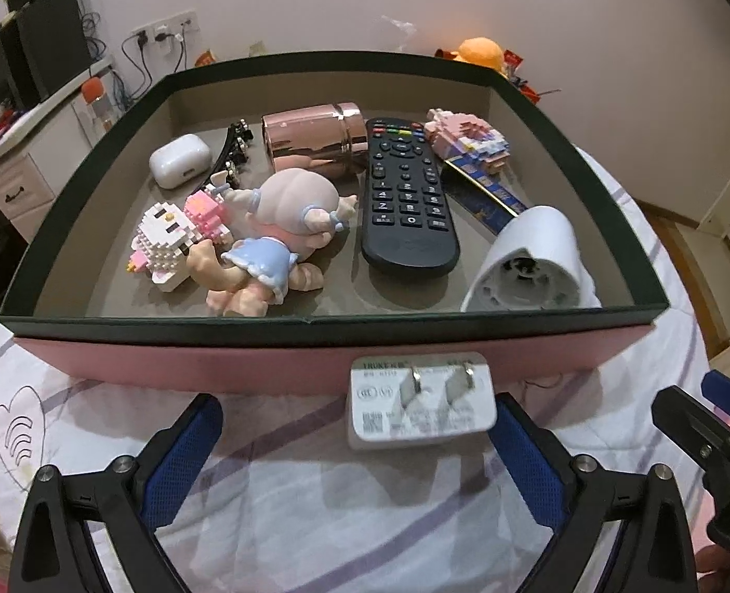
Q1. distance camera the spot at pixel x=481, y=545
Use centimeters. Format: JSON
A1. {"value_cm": 8.9}

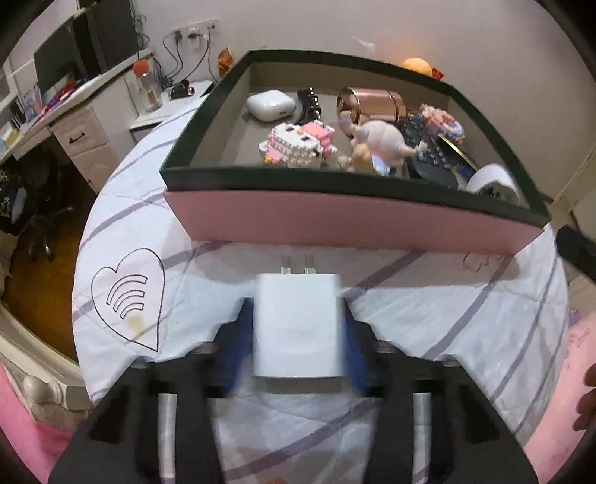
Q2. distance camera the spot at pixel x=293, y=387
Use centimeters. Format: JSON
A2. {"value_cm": 9.8}

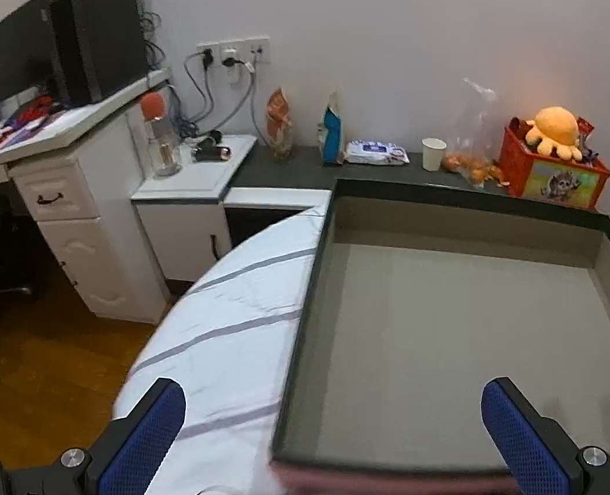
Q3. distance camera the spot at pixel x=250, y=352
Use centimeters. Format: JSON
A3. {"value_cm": 24.4}

